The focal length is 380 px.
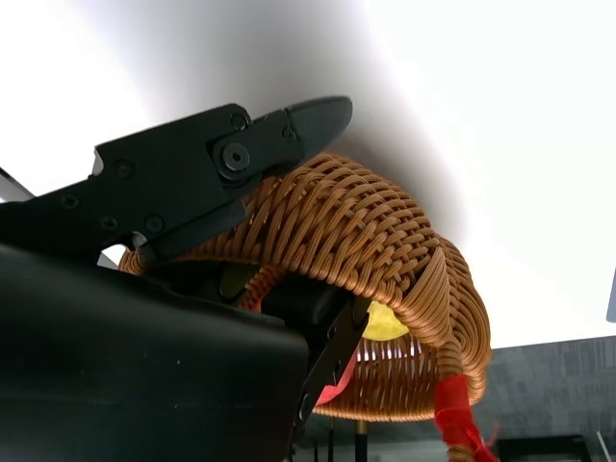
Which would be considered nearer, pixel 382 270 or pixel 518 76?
pixel 382 270

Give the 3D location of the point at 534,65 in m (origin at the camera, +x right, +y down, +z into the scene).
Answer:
(0.096, -0.072, 0.162)

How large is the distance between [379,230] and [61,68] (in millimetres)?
166

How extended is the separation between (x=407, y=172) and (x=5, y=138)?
8.71 inches

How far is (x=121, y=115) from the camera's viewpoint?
19.1 centimetres

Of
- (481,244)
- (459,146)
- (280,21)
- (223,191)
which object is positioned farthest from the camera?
(481,244)

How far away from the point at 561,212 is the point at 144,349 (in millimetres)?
237

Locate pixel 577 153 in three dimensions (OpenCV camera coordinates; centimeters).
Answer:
(13.6, -4.1, 19.1)

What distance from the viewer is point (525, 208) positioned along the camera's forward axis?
0.721 ft

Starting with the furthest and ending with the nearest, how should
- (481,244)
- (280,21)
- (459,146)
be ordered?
(481,244), (459,146), (280,21)

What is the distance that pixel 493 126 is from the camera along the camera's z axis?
18.3cm

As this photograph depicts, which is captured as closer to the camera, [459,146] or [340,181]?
[340,181]

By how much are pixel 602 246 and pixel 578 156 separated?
82mm

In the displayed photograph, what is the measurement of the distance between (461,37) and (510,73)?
29mm

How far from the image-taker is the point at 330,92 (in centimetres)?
17.6

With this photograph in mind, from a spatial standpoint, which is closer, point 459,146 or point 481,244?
point 459,146

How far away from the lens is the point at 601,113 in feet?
0.57

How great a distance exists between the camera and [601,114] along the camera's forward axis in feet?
0.57

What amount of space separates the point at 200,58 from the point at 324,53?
0.182 feet

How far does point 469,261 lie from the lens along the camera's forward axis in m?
0.26

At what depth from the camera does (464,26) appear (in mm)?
152

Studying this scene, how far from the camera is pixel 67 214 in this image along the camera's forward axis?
2.51 inches

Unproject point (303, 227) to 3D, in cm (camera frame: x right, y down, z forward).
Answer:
(-0.2, -0.2, 11.6)
